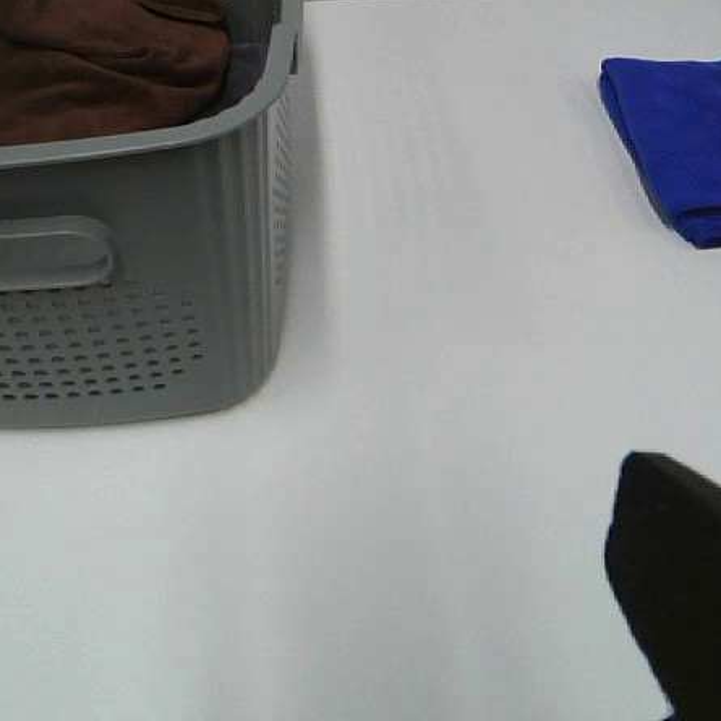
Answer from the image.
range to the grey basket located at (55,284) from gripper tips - 8.1 inches
